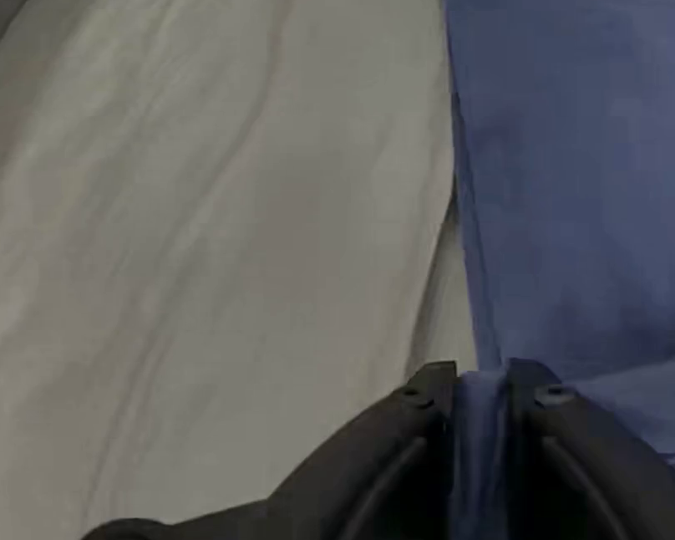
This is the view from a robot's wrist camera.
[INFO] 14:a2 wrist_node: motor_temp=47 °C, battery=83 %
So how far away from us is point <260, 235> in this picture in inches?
8.1 inches
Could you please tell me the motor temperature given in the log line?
The motor temperature in the log line is 47 °C.
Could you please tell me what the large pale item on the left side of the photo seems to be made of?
It seems to be made of fabric.
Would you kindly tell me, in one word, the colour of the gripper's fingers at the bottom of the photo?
Black
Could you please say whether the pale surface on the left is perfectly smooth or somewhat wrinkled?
It is somewhat wrinkled, with soft creases running along it.
